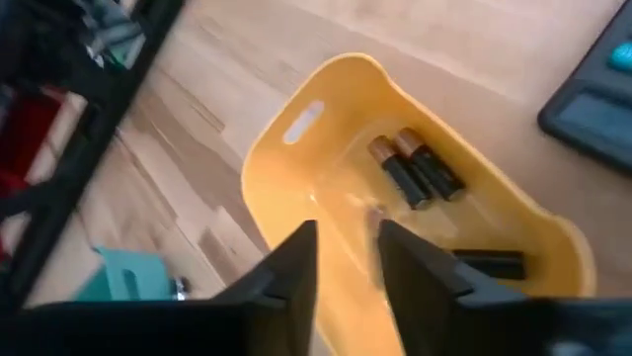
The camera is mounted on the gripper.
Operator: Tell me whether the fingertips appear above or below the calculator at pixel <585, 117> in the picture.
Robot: Below.
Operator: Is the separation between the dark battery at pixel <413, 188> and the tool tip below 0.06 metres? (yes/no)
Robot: No.
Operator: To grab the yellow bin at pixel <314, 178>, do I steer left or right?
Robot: Left.
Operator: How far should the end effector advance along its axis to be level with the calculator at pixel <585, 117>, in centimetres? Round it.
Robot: 3 centimetres.
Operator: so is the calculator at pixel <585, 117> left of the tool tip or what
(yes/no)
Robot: No.
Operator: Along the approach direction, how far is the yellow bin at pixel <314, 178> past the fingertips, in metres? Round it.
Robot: 0.12 metres.
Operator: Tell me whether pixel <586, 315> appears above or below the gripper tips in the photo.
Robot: Below.
